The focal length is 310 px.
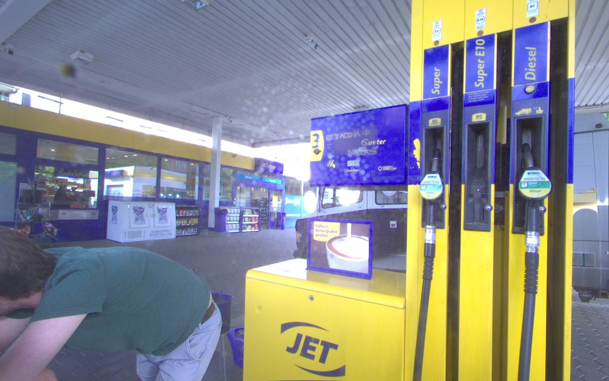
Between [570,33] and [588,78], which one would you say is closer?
[570,33]

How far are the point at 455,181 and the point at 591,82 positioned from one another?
1.78 ft

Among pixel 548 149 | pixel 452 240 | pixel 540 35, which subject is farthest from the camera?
pixel 452 240

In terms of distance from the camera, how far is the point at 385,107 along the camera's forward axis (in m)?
1.27

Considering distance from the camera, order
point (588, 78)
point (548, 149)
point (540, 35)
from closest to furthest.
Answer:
point (540, 35), point (548, 149), point (588, 78)

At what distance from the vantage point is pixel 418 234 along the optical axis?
5.12 m

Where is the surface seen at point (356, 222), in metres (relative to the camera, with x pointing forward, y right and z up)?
(5.73, 0.96, -0.45)

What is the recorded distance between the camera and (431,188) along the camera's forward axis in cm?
120

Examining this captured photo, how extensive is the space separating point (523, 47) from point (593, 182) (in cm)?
53

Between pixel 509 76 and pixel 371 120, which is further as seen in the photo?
pixel 371 120

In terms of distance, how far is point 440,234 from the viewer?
4.89 m

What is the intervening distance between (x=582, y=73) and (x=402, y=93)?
2.08 ft

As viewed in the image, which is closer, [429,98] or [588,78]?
[429,98]

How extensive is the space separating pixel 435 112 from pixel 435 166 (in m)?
0.26

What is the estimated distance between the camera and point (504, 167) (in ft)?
4.11

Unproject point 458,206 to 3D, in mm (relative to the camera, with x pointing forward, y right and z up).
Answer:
(1248, 615, -41)

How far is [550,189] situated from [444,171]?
1.14 ft

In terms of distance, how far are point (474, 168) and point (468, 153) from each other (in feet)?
0.56

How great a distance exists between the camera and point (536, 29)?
101 cm

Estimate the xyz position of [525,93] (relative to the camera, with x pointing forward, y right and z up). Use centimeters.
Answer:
(120, 85, 38)

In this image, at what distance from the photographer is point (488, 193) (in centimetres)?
114

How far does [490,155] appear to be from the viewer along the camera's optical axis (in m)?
1.12

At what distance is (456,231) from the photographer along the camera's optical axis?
15.5 ft
